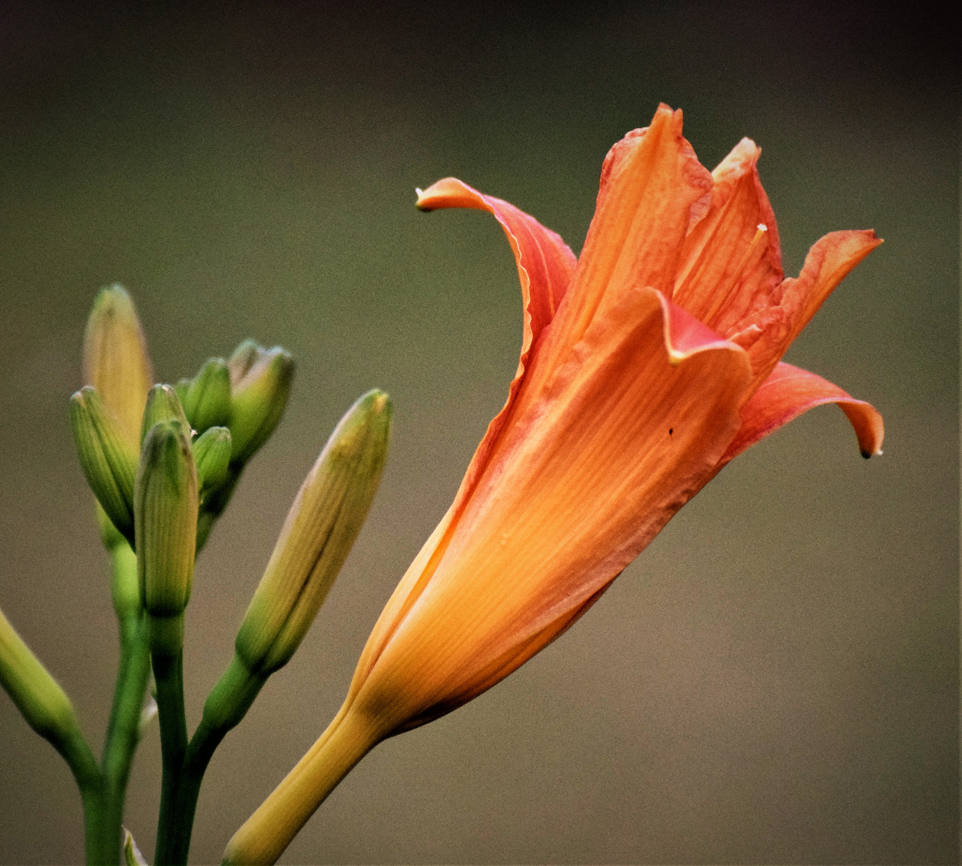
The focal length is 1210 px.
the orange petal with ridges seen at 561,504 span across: 2.0 cm
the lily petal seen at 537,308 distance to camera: 15.3 cm
